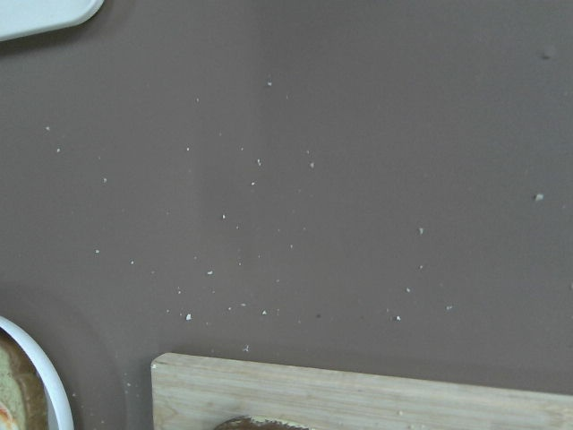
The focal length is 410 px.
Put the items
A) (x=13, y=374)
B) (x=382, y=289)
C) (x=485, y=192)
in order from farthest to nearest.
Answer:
1. (x=13, y=374)
2. (x=382, y=289)
3. (x=485, y=192)

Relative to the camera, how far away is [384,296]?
0.25m

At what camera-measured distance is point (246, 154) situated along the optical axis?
277mm

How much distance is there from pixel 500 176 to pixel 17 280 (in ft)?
1.23

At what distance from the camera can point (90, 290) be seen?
1.060 ft

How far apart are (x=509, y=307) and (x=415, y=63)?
148 millimetres

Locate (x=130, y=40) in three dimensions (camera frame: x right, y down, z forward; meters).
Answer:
(-0.115, -0.127, 0.303)

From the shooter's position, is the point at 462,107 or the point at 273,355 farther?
the point at 273,355

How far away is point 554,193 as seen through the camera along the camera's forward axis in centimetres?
22.0

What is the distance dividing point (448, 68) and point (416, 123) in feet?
0.11

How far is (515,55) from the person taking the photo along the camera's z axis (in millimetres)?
224

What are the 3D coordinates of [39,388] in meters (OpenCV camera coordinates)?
(-0.198, 0.139, 0.329)

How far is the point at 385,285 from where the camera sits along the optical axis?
0.823 ft

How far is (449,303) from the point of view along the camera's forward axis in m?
0.24

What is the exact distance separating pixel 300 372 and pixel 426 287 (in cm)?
9.3

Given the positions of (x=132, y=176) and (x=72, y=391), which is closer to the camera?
(x=132, y=176)

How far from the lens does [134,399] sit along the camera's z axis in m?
0.31

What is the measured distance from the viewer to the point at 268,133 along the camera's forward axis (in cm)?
27.1

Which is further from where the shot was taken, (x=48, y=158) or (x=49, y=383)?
(x=48, y=158)

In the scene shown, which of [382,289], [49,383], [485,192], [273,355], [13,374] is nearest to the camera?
[485,192]

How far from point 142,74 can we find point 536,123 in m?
0.26

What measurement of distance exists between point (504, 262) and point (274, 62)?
184 millimetres

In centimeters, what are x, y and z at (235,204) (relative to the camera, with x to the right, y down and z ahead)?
(-3.6, -0.6, 28.1)
